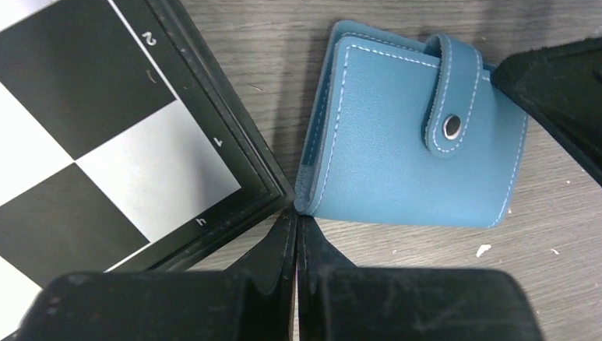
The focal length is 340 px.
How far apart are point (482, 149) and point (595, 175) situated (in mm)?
41

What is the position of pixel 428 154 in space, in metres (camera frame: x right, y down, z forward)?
(0.052, -0.006, 0.137)

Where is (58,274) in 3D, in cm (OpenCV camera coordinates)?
(-7.9, 3.4, 10.8)

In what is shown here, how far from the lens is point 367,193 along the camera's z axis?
0.132m

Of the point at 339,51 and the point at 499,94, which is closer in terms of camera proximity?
the point at 339,51

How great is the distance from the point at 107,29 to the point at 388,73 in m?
0.090

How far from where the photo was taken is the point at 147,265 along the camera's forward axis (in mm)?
117

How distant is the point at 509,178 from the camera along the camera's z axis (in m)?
0.156

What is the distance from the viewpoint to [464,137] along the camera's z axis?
0.139m

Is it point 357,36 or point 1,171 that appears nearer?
point 1,171

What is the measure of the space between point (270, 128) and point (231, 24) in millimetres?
40

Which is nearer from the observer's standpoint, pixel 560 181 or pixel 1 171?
pixel 1 171

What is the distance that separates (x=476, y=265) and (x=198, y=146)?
179mm

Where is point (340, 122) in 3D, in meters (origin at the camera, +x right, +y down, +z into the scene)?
(0.014, -0.017, 0.121)

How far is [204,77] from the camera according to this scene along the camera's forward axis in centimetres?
10.2

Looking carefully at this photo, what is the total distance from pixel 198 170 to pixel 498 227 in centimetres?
17.6

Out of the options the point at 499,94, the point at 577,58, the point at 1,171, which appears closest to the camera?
the point at 1,171

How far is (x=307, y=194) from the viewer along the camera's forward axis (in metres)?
0.131

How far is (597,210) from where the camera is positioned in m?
0.222

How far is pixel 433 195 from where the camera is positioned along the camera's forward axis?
144mm

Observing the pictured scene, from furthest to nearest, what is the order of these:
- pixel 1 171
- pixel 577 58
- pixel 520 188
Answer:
pixel 520 188 > pixel 577 58 > pixel 1 171

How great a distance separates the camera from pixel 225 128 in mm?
110

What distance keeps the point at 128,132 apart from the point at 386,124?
0.291 feet
